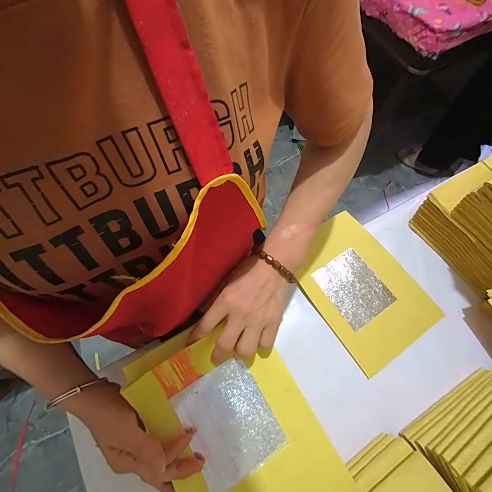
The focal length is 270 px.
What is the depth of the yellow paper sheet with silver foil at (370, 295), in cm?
43.6
